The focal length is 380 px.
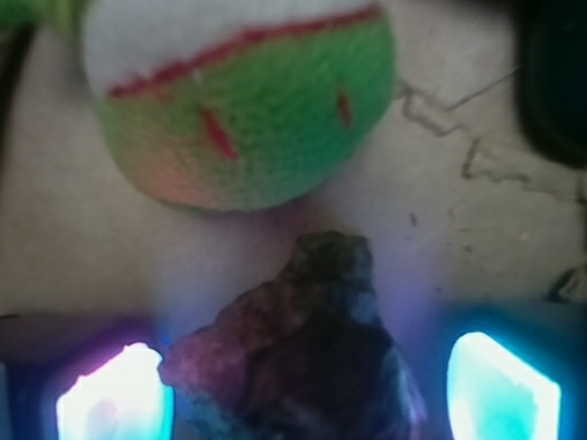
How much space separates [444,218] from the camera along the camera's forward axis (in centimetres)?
6.6

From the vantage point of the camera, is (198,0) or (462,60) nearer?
(198,0)

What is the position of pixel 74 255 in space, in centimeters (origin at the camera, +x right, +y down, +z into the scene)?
(-3.7, 0.6, 6.3)

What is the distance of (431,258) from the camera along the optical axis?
67 mm

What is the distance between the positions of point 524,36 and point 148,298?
3.06 inches

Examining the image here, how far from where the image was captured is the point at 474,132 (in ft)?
0.208

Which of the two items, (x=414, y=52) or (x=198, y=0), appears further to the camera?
(x=414, y=52)

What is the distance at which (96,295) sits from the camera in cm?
6.5

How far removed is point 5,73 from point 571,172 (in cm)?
9.6

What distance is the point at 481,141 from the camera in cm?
6.3

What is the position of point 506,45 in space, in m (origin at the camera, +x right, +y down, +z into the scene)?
(0.036, -0.029, 0.061)

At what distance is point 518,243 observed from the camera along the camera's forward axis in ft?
0.219

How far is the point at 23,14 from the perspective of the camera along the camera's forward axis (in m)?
0.036

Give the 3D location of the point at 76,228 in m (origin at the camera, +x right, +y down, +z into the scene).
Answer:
(-0.036, 0.001, 0.063)

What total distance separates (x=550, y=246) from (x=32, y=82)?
9.3 cm

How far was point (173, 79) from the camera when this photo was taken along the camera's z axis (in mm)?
31

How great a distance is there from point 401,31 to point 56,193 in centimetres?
6.3

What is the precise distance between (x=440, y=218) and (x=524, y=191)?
1.6cm

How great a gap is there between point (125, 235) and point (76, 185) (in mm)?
11

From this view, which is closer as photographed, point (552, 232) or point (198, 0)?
point (198, 0)

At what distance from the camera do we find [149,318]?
0.066m
